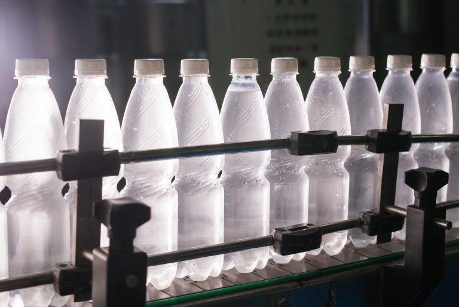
| 3D dist the black clamp seen at <87, 164> to the white bottle cap seen at <31, 67> | 12.0 cm |
| farther from camera (the black adjustment knob seen at <122, 216> vs the metal rod seen at <202, 150>) | the metal rod |
| measured depth of the black clamp seen at <87, 164> | 74.1 cm |
| the black rail holder seen at <83, 207> depth | 75.6 cm |
| camera-to-white bottle cap seen at <31, 67> distance | 79.8 cm |
| which farther the surface at <315, 197> vs the surface at <40, 89> | the surface at <315, 197> |
